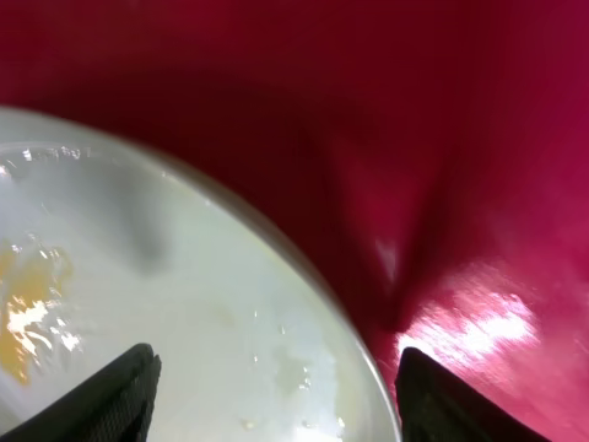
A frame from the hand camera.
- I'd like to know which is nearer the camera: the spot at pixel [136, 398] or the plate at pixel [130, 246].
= spot at pixel [136, 398]
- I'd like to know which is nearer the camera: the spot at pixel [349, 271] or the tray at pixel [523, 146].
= tray at pixel [523, 146]
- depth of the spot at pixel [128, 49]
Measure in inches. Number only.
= 3.7
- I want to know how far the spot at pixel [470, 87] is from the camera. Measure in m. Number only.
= 0.084
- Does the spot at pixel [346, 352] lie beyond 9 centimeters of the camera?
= Yep.
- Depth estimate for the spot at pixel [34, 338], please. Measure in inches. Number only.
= 5.6
